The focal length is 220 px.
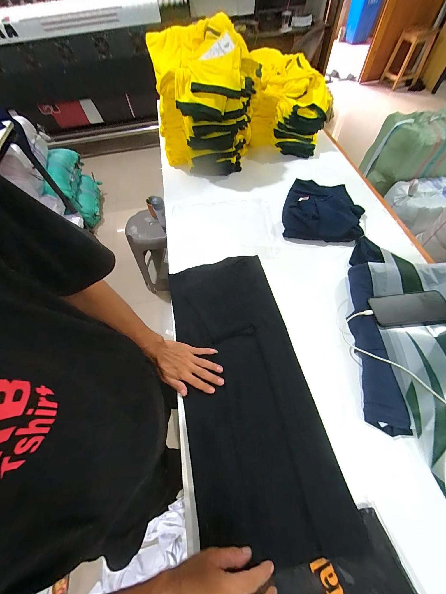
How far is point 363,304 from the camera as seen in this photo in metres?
0.564

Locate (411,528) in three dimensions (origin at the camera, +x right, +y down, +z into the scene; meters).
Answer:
(0.336, 0.412, 0.397)

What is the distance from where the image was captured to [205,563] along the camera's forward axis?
0.344m

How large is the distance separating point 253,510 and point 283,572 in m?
0.088

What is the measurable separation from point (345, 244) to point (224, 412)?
2.022 ft

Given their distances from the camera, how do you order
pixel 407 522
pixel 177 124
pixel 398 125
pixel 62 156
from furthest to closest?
pixel 62 156 > pixel 398 125 > pixel 177 124 > pixel 407 522

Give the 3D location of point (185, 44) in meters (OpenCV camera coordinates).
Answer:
(-0.157, -1.068, 0.940)

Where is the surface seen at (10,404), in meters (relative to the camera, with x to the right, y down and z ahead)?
(-0.192, 0.097, 0.201)

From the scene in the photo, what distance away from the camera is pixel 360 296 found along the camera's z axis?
0.578 metres

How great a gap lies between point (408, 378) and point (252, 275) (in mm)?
436

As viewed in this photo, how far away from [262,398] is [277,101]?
1.088 metres

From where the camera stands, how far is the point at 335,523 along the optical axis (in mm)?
406

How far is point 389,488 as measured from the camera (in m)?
0.426

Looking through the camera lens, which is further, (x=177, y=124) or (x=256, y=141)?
(x=256, y=141)

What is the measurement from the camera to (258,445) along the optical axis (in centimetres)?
48.4

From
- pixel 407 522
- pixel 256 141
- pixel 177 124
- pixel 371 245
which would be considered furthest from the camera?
pixel 256 141

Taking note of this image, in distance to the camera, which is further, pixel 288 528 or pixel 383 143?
pixel 383 143

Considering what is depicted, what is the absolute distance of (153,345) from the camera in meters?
0.525

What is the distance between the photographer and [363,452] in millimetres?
458

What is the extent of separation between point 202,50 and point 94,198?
1637 mm

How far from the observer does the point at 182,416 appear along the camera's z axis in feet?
1.701

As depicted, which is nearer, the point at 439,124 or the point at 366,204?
the point at 366,204

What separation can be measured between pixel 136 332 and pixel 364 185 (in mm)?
915
